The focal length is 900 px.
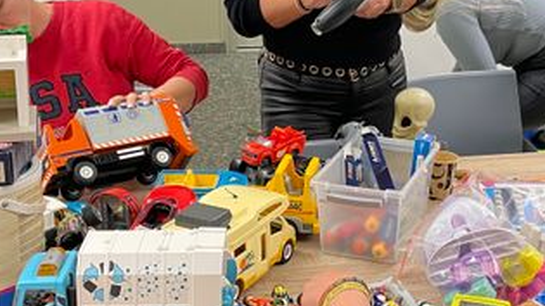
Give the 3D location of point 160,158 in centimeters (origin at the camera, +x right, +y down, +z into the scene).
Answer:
(-21, 1, 177)

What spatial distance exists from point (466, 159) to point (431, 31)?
167cm

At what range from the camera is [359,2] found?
72.6 inches

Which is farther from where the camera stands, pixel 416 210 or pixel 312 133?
pixel 312 133

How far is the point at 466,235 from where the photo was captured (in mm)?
1462

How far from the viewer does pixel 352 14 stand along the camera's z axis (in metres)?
1.88

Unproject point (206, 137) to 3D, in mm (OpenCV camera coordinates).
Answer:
(-285, -72, 4007)

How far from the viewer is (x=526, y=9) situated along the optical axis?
9.40ft

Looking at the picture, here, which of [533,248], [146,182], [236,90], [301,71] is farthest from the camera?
[236,90]

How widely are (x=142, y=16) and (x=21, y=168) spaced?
3.64 metres

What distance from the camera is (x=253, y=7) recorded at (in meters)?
2.08

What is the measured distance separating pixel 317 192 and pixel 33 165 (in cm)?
46

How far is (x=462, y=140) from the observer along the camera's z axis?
2440mm

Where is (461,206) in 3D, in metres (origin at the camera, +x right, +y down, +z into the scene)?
(0.33, 0.09, 1.56)

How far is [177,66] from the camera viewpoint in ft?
7.34

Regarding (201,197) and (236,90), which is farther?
(236,90)

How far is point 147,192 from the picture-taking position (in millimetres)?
1718

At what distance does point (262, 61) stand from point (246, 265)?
95cm

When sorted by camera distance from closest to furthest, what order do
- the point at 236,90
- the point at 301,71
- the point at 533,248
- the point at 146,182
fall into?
the point at 533,248
the point at 146,182
the point at 301,71
the point at 236,90

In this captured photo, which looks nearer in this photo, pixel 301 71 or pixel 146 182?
pixel 146 182

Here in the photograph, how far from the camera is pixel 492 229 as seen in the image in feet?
4.86

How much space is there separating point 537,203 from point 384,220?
1.20 feet

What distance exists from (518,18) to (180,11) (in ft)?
7.97
